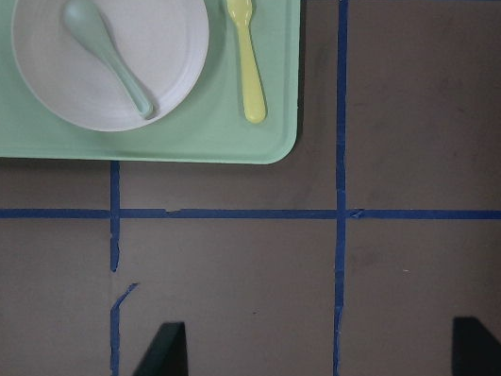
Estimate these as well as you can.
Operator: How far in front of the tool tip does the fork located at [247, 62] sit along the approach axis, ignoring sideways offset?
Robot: ~31.7 centimeters
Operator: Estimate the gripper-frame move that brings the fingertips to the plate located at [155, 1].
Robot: 15.2 centimeters to the left, then 20.6 centimeters up, then 32.7 centimeters forward
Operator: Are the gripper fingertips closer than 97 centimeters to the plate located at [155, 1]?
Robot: yes
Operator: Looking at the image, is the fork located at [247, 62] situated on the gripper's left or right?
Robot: left
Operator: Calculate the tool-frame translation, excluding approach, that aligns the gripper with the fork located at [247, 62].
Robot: 5.3 centimeters to the left, then 14.1 centimeters up
